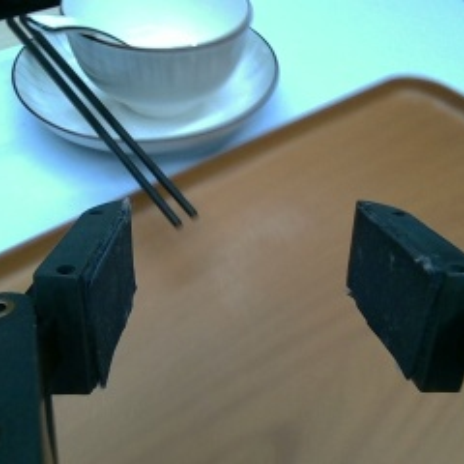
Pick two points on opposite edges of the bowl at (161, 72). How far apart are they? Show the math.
Real span: about 9.4 cm
Edge pixels: (76, 58), (238, 58)
Span in the image = 238 - 76 = 162 px
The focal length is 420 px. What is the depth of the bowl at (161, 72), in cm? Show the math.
Distance = focal length * real span / span in the image = 420 * 9.4 / 162 = 24.4 cm
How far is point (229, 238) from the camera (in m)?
0.222
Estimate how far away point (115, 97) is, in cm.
25.7
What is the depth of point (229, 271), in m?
0.208
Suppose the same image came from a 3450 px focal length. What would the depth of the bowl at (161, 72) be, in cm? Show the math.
Distance = focal length * real span / span in the image = 3450 * 9.4 / 162 = 200.2 cm
